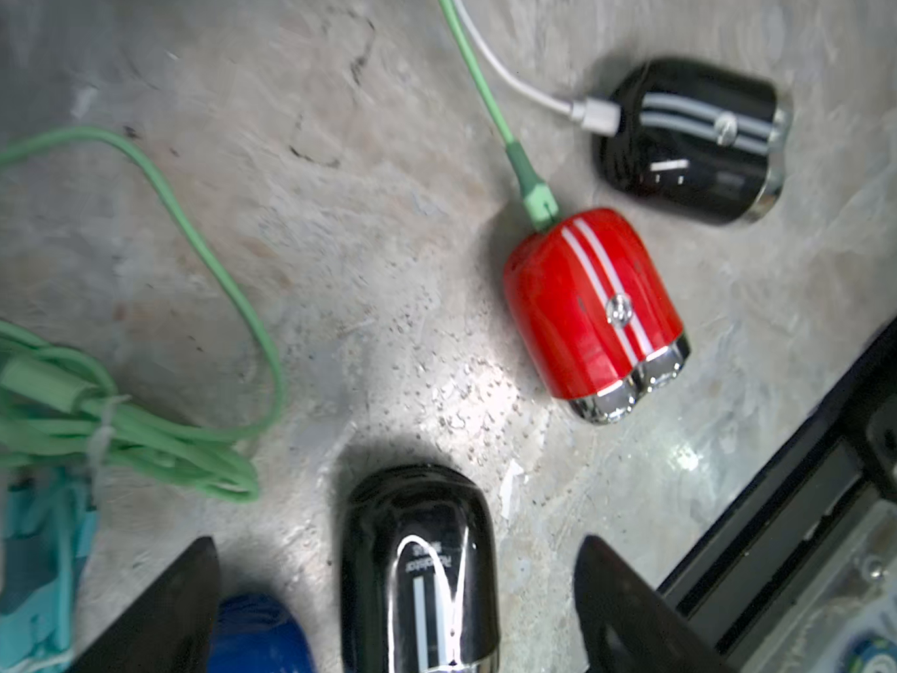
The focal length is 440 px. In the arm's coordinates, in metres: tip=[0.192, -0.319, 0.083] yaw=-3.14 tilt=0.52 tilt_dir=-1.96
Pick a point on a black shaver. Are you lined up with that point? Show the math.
Black shaver: at (420, 625)
Going straight down, the gripper lands at: (355, 446)
Gap right in the picture ≈ 0.017 m
Gap up in the picture ≈ -0.045 m
Picture right, in the arm's axes = (cos(yaw), sin(yaw)) = (cos(-3.14), sin(-3.14)) = (-1.000, -0.002)
Picture up, in the arm's axes = (-sin(yaw), cos(yaw)) = (0.002, -1.000)
Move = gap right × picture right + gap up × picture up = 0.017 × (-1.000, -0.002) + (-0.045) × (0.002, -1.000) = (-0.017, 0.045) m
Target = tip + move = (0.192, -0.319) + (-0.017, 0.045) = (0.175, -0.274) m
Distance to move = √((-0.017)² + 0.045²) = 0.048 m
Lined up (within 0.02 m)? 0.048 ≥ 0.02, so no
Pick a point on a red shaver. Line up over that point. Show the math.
Red shaver: at (585, 292)
Going straight down, the gripper lands at: (355, 446)
Gap right in the picture ≈ 0.077 m
Gap up in the picture ≈ 0.054 m
Picture right, in the arm's axes = (cos(yaw), sin(yaw)) = (cos(-3.14), sin(-3.14)) = (-1.000, -0.002)
Picture up, in the arm's axes = (-sin(yaw), cos(yaw)) = (0.002, -1.000)
Move = gap right × picture right + gap up × picture up = 0.077 × (-1.000, -0.002) + 0.054 × (0.002, -1.000) = (-0.077, -0.054) m
Target = tip + move = (0.192, -0.319) + (-0.077, -0.054) = (0.115, -0.373) m
Distance to move = √((-0.077)² + (-0.054)²) = 0.094 m
Lined up before moving (within 0.02 m)? 0.094 ≥ 0.02, so no
